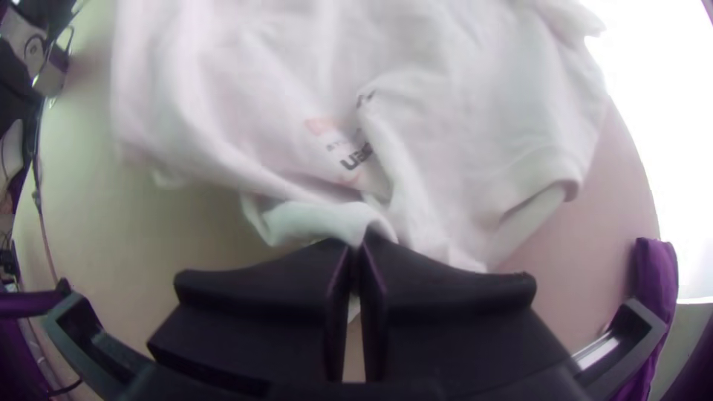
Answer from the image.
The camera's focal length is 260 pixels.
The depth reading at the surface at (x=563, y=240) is 163 millimeters.
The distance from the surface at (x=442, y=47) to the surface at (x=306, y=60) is 104 millimeters.
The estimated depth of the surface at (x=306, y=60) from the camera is 160 millimeters.
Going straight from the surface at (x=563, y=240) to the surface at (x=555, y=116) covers 108 millimeters.
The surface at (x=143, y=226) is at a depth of 143 millimeters.
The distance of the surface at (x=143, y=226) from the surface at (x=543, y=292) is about 328 millimeters.
